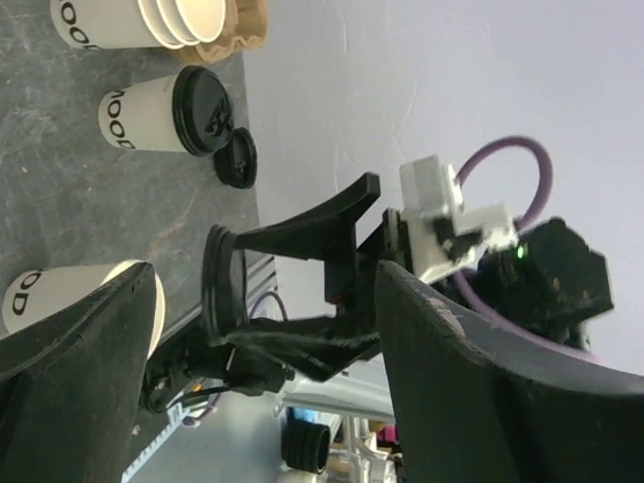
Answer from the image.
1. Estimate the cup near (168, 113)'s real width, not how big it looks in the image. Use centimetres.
7.2
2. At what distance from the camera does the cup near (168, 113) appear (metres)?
0.465
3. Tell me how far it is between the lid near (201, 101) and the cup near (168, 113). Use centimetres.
3.5
